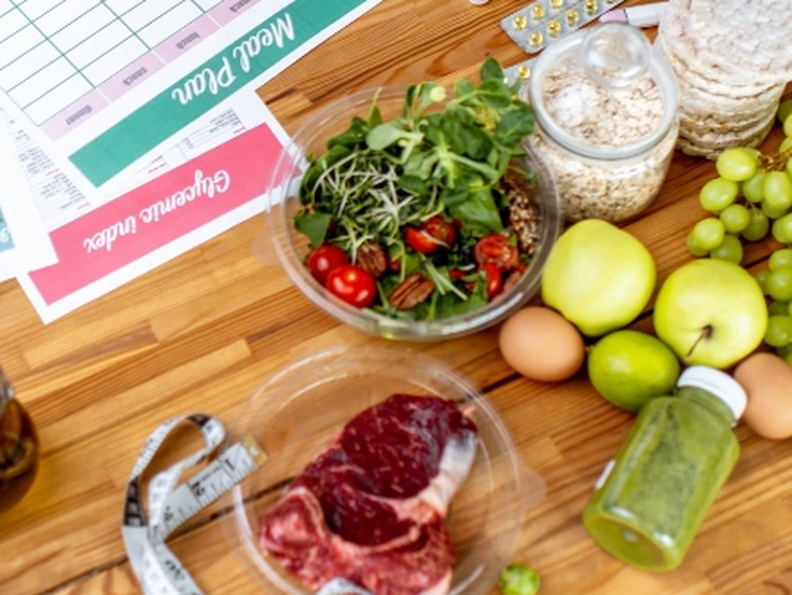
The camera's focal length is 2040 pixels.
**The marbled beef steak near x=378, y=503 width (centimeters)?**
The marbled beef steak near x=378, y=503 is approximately 9.9 centimeters in width.

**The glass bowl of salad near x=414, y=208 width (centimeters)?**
The glass bowl of salad near x=414, y=208 is approximately 17.3 centimeters in width.

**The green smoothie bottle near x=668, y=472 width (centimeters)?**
The green smoothie bottle near x=668, y=472 is approximately 5.9 centimeters in width.

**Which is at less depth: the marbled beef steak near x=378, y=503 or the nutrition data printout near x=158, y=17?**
Looking at the marbled beef steak near x=378, y=503 and the nutrition data printout near x=158, y=17, the camera sits closer to the marbled beef steak.

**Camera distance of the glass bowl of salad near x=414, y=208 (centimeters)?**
The distance between the lens and the glass bowl of salad near x=414, y=208 is 122.1 centimeters.

